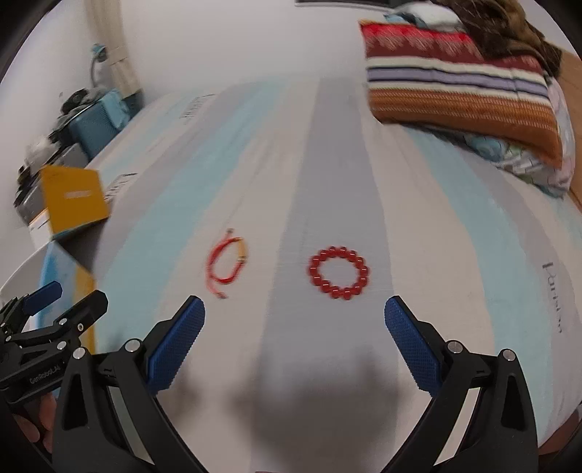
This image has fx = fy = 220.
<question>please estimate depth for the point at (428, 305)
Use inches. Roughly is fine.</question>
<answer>Roughly 9 inches.</answer>
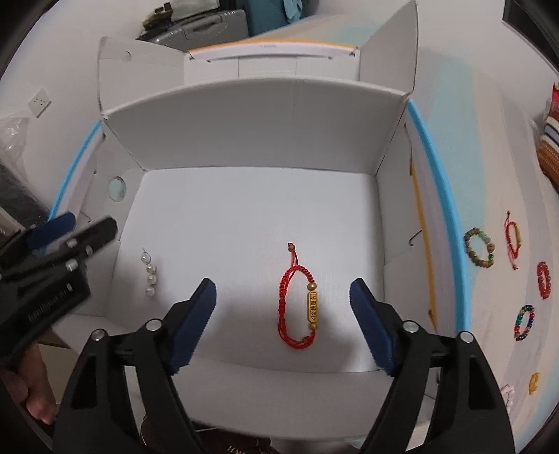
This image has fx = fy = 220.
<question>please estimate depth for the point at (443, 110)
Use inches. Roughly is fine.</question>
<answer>Roughly 14 inches.</answer>
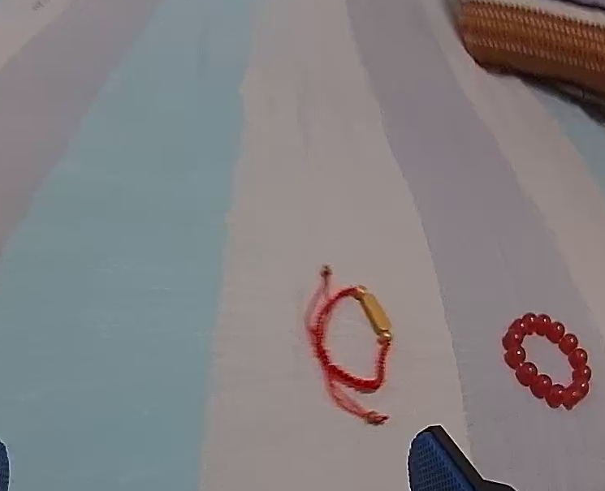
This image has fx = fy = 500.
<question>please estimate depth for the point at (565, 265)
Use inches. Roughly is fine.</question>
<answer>Roughly 15 inches.</answer>
